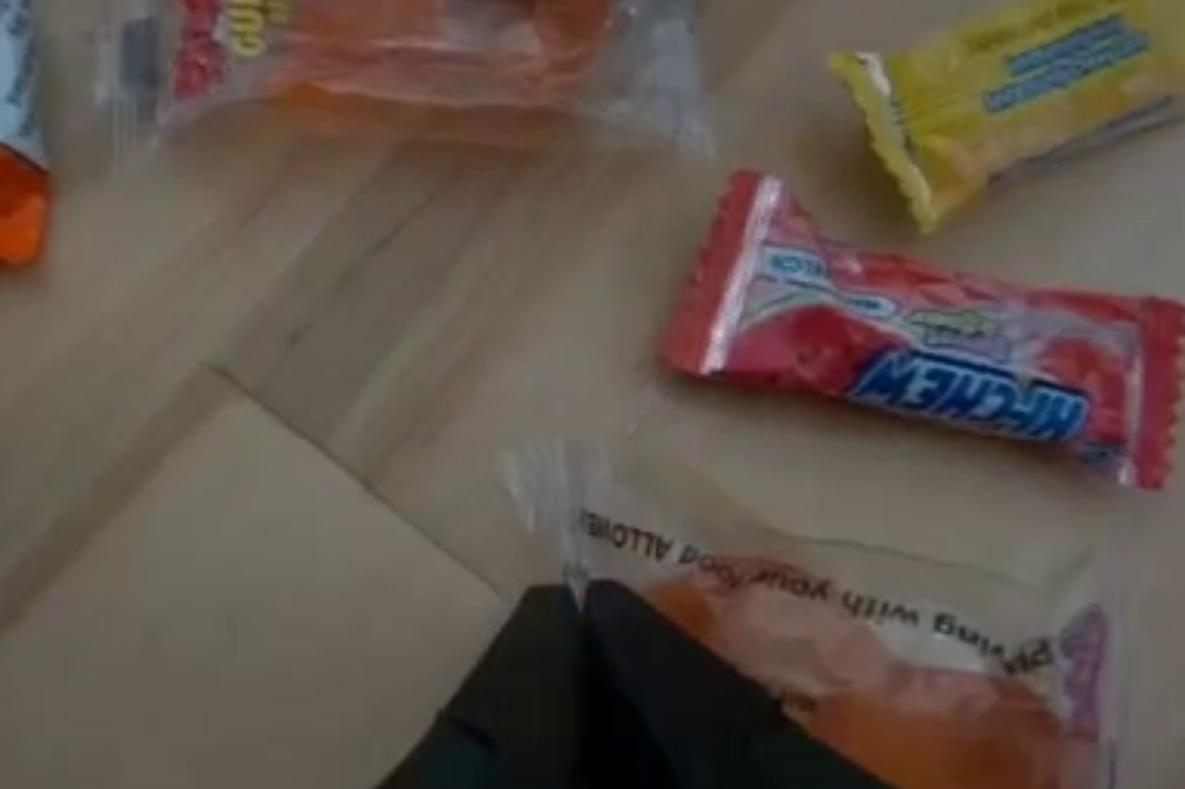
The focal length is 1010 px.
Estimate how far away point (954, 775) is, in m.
0.107
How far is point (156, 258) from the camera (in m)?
0.114
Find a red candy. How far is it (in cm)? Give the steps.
Position in the image: (923, 363)
Opposite edges: (694, 265), (1179, 389)
Size in pixels = √((1179 - 694)² + (389 - 265)²) = 501 px
Physical size ≈ 6.0 cm
Distance = focal length · physical size / size in pixels = 1010 · 6.0 / 501 = 12.1 cm
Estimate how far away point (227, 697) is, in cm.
10.5
